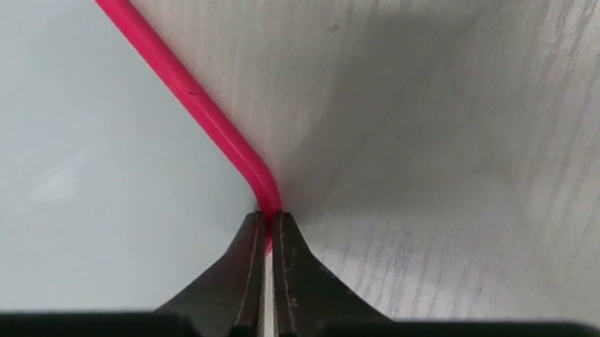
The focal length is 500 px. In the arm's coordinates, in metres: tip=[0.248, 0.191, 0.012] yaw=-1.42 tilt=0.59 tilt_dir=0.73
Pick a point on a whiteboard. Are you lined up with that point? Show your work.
Whiteboard: pixel (39, 176)
Going straight down, the gripper lands at: (272, 222)
Gap right in the picture ≈ -0.090 m
Gap up in the picture ≈ 0.002 m
Picture right, in the arm's axes = (cos(yaw), sin(yaw)) = (cos(-1.42), sin(-1.42)) = (0.150, -0.989)
Picture up, in the arm's axes = (-sin(yaw), cos(yaw)) = (0.989, 0.150)
Move = gap right × picture right + gap up × picture up = -0.090 × (0.150, -0.989) + 0.002 × (0.989, 0.150) = (-0.012, 0.089) m
Target = tip + move = (0.248, 0.191) + (-0.012, 0.089) = (0.236, 0.280) m
Length of the move = √((-0.012)² + 0.089²) = 0.090 m
Lined up (within 0.02 m)? 0.090 ≥ 0.02, so no
